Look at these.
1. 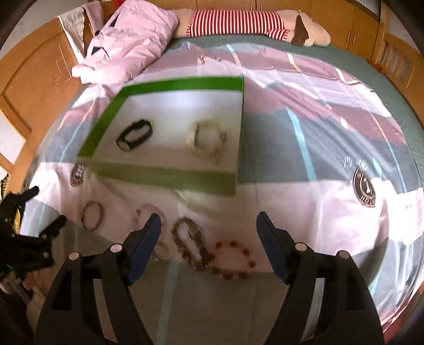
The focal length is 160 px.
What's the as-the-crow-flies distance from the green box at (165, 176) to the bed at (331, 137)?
Approx. 30.9 centimeters
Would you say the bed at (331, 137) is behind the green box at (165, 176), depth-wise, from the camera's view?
Yes
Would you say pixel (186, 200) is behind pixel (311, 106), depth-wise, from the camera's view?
No
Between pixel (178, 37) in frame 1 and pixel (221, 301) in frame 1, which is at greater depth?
Pixel (178, 37) in frame 1
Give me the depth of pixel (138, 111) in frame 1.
Approx. 35.8 centimeters
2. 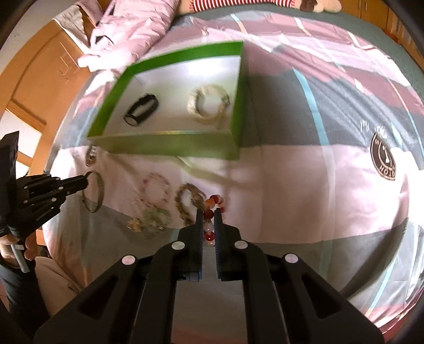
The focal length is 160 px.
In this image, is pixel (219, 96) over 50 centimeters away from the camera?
No
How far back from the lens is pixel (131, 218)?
Approx. 23.9 centimeters
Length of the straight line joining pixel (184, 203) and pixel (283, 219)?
Approx. 13.5 centimeters
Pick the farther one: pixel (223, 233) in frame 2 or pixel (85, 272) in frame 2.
Pixel (85, 272) in frame 2
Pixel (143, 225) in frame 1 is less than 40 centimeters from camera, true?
Yes
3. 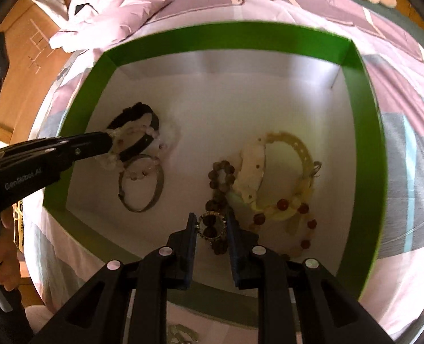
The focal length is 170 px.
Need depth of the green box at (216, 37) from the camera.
Approx. 12.7 centimeters
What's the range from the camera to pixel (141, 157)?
Approx. 17.9 centimeters
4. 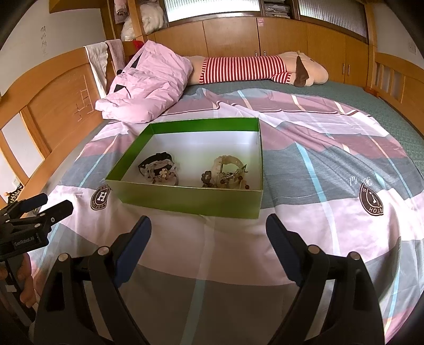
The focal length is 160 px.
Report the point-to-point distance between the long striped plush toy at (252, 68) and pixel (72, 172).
Approx. 104.8 centimeters
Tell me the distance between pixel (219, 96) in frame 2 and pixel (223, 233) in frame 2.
Approx. 22.3 centimeters
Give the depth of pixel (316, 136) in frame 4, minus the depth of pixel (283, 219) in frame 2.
16.3 centimeters
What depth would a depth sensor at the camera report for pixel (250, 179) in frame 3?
Approx. 10.7 centimeters
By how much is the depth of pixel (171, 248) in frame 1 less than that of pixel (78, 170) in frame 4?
23.6 centimeters
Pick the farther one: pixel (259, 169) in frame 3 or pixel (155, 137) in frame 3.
Pixel (155, 137) in frame 3
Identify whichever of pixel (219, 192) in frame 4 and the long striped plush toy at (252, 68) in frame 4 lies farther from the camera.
The long striped plush toy at (252, 68) in frame 4
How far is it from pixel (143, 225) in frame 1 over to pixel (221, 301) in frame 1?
Approx. 15.9 centimeters
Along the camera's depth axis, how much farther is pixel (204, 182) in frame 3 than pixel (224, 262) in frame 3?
Approx. 2.2 centimeters
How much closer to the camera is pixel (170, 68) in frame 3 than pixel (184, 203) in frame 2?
4.2 centimeters
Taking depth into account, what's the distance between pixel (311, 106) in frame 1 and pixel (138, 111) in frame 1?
Approx. 40.4 centimeters
